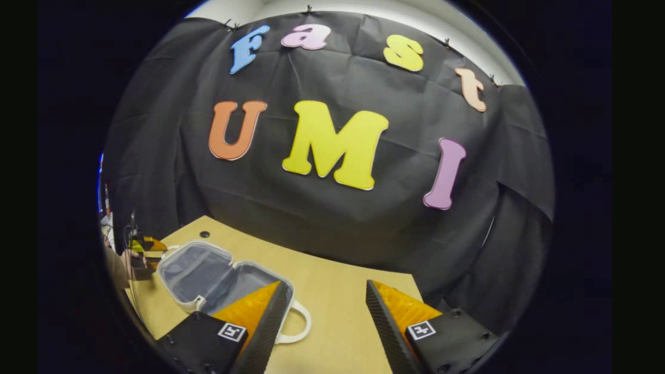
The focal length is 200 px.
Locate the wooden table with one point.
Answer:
(330, 304)

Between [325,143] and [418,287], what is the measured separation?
2.911 ft

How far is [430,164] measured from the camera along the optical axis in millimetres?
636

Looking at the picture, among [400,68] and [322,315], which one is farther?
[400,68]

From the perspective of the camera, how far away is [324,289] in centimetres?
56.4

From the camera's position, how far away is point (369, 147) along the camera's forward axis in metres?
0.66

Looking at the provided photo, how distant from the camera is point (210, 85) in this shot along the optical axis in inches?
28.33

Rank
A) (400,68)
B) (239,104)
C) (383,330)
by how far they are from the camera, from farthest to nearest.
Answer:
(239,104)
(400,68)
(383,330)

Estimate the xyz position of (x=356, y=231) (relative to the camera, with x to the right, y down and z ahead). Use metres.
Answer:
(0.096, 0.200, 0.714)

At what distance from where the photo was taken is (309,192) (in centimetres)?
70.2

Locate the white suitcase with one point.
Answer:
[197,276]

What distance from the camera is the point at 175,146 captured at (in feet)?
2.55

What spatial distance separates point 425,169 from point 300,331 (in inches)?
28.84

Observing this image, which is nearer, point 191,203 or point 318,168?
point 318,168

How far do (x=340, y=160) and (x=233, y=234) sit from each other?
62.8 centimetres

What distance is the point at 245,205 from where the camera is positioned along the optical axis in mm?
780

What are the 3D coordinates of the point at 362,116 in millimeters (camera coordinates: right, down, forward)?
(112, -297, 648)

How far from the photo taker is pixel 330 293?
547mm

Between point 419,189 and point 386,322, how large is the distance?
649 millimetres
